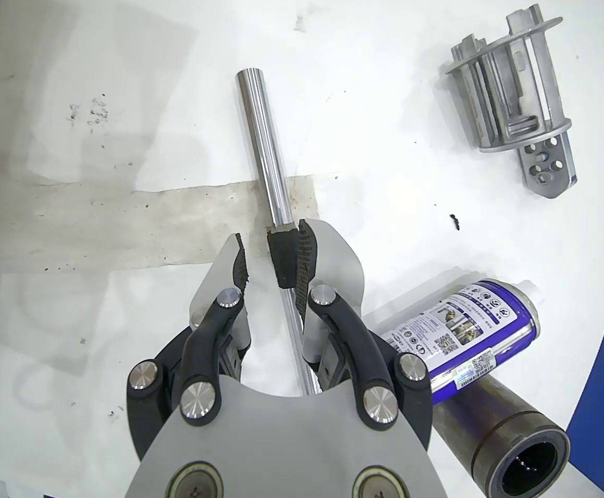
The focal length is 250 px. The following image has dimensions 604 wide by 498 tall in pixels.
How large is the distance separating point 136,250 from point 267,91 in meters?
0.12

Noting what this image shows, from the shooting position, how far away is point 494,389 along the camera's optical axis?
14.6 centimetres

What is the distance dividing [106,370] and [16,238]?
97 millimetres

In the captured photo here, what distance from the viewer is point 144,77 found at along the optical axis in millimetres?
136

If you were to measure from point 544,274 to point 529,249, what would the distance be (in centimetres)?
2.6

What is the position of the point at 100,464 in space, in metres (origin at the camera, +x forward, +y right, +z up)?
(0.163, -0.138, -0.148)

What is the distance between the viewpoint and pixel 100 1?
0.414 feet

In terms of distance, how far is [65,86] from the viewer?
0.429ft

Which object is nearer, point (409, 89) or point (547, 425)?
point (547, 425)

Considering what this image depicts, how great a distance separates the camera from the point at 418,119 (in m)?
0.16

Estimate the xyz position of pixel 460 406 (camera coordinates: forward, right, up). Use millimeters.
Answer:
(147, 92, -93)

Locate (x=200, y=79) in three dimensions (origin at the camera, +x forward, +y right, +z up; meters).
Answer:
(0.139, -0.061, 0.100)

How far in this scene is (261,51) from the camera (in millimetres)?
141

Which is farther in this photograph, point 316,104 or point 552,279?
point 552,279

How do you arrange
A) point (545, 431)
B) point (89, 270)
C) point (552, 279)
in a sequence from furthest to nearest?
point (552, 279) > point (89, 270) > point (545, 431)

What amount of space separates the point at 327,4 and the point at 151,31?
10.8 centimetres

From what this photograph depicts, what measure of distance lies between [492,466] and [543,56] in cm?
20.8

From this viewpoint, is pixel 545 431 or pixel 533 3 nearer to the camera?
pixel 545 431

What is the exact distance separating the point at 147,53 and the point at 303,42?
0.09 metres

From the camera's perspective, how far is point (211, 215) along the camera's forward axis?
0.15m

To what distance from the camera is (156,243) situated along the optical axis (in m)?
0.15

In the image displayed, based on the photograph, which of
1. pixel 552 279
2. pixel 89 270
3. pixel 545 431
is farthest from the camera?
pixel 552 279

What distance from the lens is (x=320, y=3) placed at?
14.1cm
